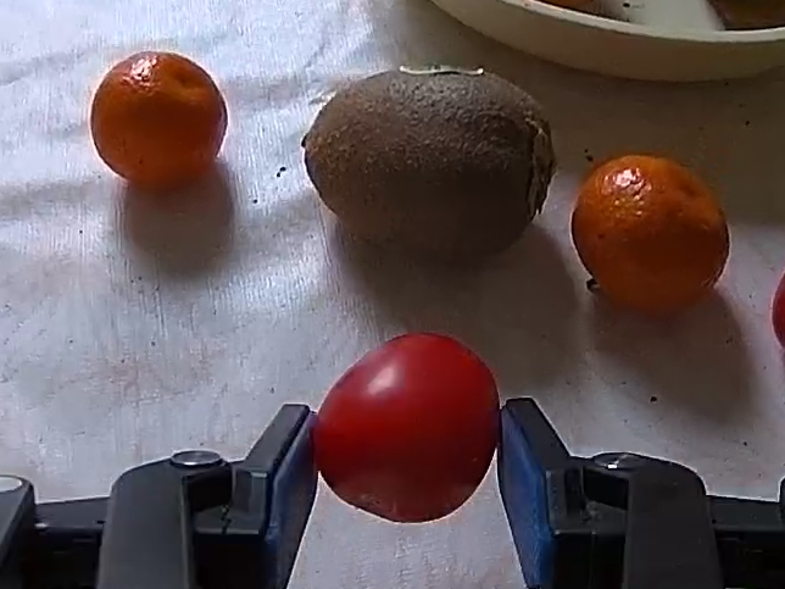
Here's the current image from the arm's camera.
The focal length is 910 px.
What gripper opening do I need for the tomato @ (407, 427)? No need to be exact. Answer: About 3 cm.
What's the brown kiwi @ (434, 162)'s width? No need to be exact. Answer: About 6 cm.
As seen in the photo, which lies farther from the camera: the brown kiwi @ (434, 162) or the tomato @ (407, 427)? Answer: The brown kiwi.
